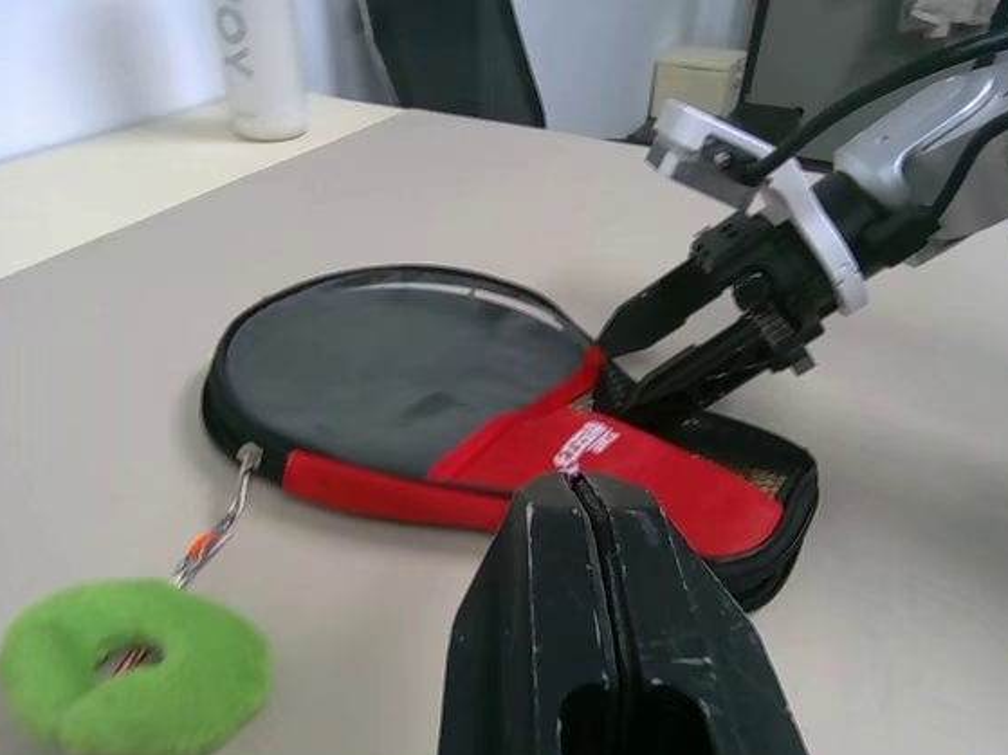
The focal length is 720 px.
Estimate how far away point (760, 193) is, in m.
0.29
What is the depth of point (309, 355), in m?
0.36
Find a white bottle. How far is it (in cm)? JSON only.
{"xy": [255, 27], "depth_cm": 69.9}
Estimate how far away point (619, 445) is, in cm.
29.1
